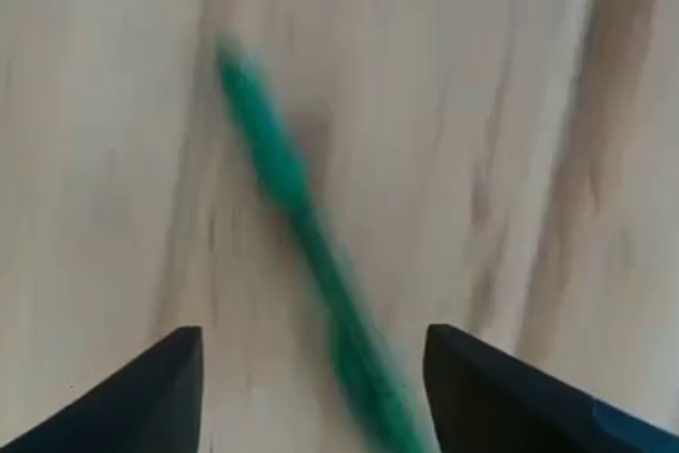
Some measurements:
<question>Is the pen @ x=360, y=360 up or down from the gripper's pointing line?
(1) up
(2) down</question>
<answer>(2) down</answer>
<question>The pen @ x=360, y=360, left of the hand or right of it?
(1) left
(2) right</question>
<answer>(2) right</answer>
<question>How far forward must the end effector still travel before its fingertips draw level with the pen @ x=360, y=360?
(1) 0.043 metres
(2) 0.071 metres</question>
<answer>(1) 0.043 metres</answer>
